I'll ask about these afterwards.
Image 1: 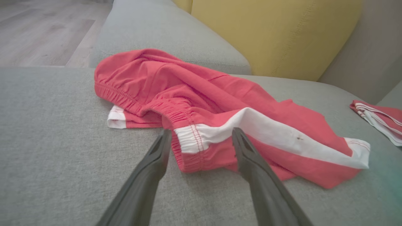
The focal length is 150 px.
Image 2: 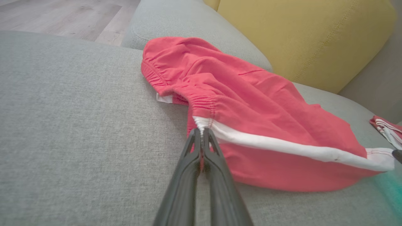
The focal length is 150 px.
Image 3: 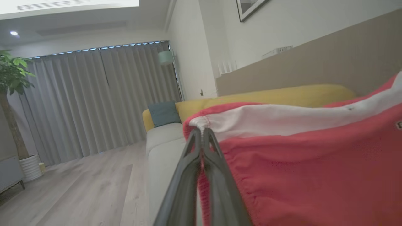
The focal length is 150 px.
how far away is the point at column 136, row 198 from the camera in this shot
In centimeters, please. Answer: 129.3
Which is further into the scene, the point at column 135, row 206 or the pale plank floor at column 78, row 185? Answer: pale plank floor at column 78, row 185
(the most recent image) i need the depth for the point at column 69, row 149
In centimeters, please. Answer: 297.5
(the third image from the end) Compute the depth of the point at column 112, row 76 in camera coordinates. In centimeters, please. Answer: 18.3
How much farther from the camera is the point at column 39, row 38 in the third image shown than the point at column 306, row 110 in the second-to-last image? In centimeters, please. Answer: 246.4
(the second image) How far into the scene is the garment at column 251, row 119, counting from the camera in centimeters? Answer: 14.0
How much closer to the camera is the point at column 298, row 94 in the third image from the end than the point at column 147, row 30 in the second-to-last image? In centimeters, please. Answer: 10.5
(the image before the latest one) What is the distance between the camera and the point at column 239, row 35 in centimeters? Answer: 69.4
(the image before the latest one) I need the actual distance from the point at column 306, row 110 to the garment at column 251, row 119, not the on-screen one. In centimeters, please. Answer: 12.0
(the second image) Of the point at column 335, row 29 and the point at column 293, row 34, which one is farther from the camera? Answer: point at column 293, row 34
